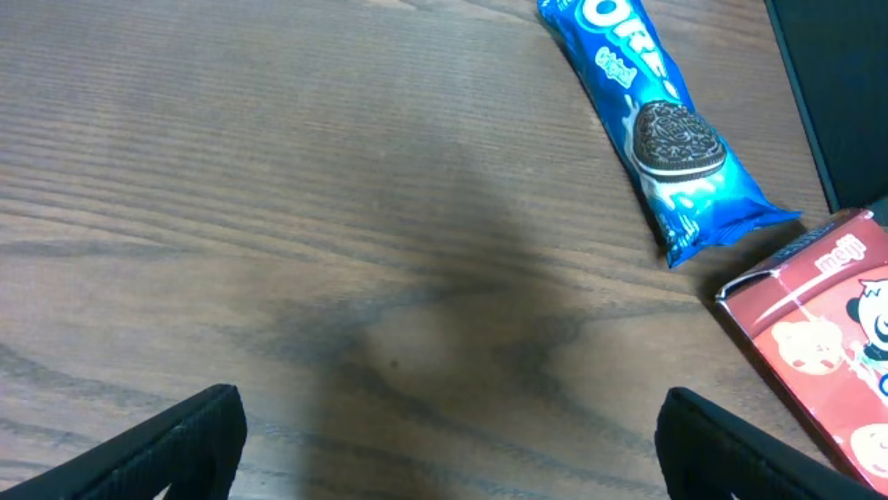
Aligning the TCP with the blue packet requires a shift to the right.
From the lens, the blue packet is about 8 in away.
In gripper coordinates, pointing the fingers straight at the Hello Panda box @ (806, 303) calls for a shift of 6 in right and 1 in down.
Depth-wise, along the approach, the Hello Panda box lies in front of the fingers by 3 in.
